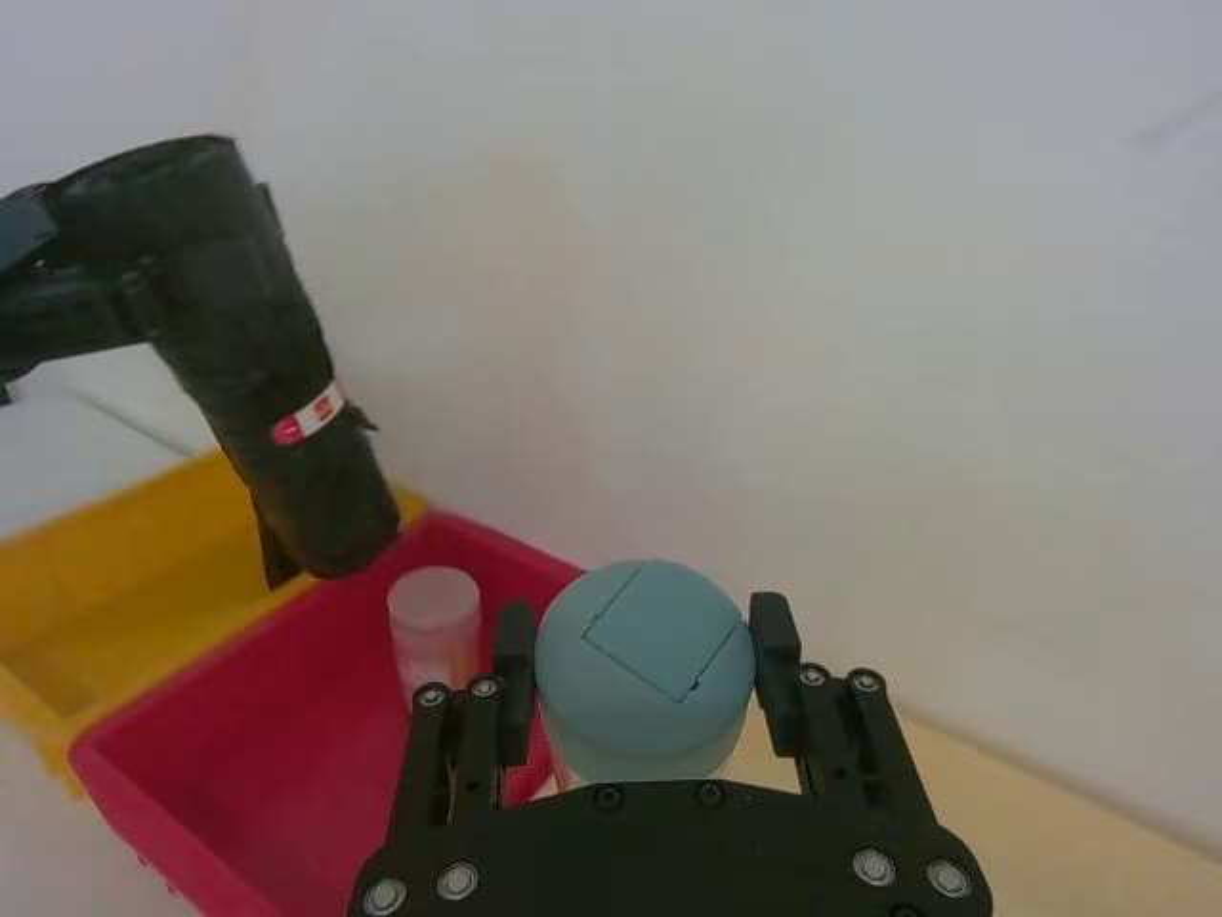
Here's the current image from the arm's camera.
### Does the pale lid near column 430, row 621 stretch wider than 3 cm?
yes

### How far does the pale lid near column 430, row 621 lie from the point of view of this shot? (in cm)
approx. 39 cm

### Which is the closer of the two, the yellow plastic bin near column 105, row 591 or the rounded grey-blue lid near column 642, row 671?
the rounded grey-blue lid

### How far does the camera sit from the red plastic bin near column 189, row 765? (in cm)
approx. 38 cm

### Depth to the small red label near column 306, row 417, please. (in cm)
approx. 25 cm

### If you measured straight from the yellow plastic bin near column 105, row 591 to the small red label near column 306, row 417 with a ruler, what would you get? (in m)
approx. 0.35 m

